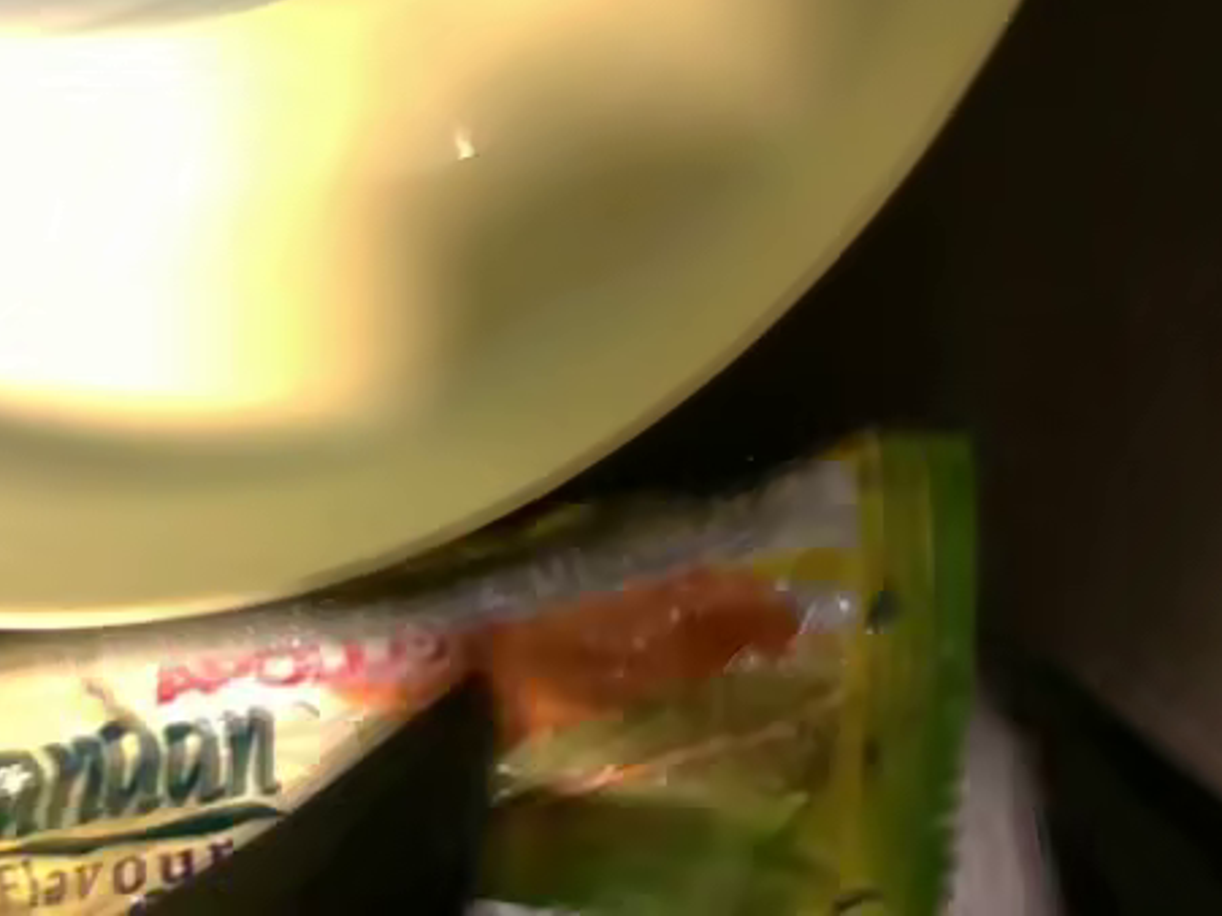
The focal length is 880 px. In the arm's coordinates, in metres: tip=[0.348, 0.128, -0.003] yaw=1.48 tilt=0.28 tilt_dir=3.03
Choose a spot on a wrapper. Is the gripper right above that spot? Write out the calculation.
Wrapper: pixel (713, 643)
Going straight down, the gripper lands at: (743, 747)
Error right in the image: about -0.003 m
Error up in the image: about 0.019 m
Image right, in the arm's axes = (cos(yaw), sin(yaw)) = (cos(1.48), sin(1.48)) = (0.091, 0.996)
Image up, in the arm's axes = (-sin(yaw), cos(yaw)) = (-0.996, 0.091)
Move = error right * image right + error up * image up = -0.003 * (0.091, 0.996) + 0.019 * (-0.996, 0.091) = (-0.019, -0.001) m
Goal = tip + move = (0.348, 0.128) + (-0.019, -0.001) = (0.329, 0.127) m
Length of the move = sqrt((-0.019)^2 + (-0.001)^2) = 0.019 m
Lined up (within 0.02 m)? 0.019 < 0.02, so yes
